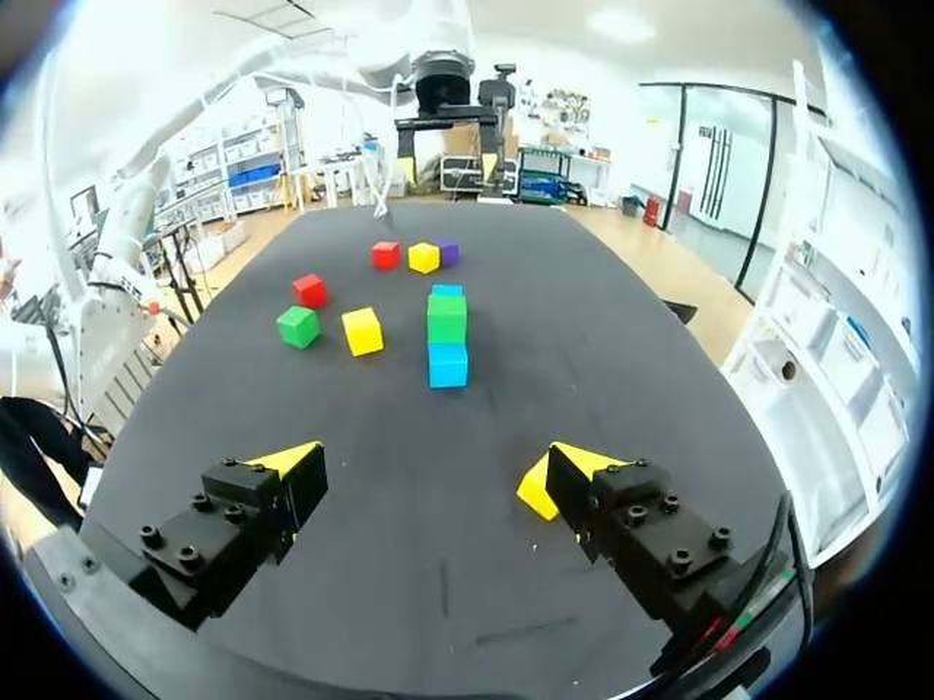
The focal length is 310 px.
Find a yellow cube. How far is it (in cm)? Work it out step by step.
Position in the image: (361, 324)
Edge pixels: (358, 311), (369, 354)
Size in the image = sqrt((369 - 358)^2 + (354 - 311)^2) = 44 px
True size: about 4.1 cm
Distance = focal length * true size / size in the image = 310 * 4.1 / 44 = 28.9 cm
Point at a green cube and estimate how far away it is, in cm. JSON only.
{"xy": [299, 327], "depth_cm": 27.5}
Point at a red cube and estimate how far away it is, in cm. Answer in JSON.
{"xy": [310, 288], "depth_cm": 33.0}
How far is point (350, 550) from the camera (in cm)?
14.6
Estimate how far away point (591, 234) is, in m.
0.58
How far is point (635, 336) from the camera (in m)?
0.31
